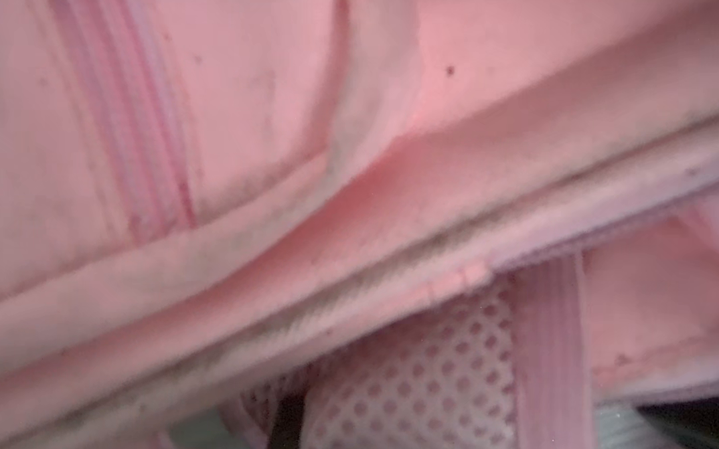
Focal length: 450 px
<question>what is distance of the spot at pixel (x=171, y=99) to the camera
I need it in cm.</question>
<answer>6.2</answer>
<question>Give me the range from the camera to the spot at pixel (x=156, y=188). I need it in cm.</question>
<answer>6.7</answer>
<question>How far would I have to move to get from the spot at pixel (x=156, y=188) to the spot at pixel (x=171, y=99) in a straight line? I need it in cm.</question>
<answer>1.3</answer>
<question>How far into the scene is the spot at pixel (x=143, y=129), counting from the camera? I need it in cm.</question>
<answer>6.3</answer>
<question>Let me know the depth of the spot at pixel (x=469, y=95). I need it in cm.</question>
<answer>6.7</answer>
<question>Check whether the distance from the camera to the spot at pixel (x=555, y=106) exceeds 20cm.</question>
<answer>No</answer>
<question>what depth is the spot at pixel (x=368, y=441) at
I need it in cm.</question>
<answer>8.2</answer>
